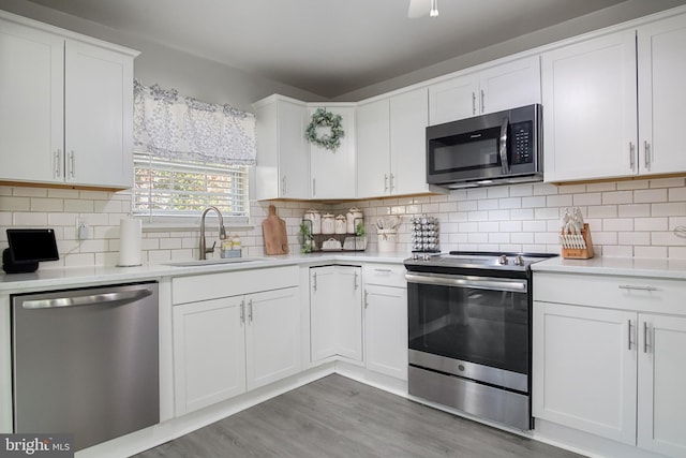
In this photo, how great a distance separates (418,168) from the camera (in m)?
3.04

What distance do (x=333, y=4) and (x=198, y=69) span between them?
4.16 ft

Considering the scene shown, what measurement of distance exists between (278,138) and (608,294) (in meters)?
2.51

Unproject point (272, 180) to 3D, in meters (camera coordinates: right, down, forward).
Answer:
(-0.59, -0.40, 3.29)

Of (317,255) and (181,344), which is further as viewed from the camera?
(317,255)

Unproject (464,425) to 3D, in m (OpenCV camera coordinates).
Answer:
(0.71, 1.14, 2.29)

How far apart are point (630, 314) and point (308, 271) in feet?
6.44

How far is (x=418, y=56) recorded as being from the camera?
3.13 metres

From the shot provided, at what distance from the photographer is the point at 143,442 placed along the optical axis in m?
2.09

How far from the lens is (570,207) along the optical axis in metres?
2.59

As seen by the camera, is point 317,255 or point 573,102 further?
point 317,255

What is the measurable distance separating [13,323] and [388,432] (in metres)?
1.90

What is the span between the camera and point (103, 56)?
2.27 metres

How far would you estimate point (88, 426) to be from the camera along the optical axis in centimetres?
186

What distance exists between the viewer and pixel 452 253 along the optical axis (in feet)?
10.0

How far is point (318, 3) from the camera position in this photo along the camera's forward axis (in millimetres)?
2359

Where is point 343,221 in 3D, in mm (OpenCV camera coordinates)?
(5, -70, 3676)

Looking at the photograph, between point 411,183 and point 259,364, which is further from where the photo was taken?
point 411,183

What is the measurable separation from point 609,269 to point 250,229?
2539 millimetres

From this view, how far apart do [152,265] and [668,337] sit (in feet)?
9.29

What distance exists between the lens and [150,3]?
2336 mm
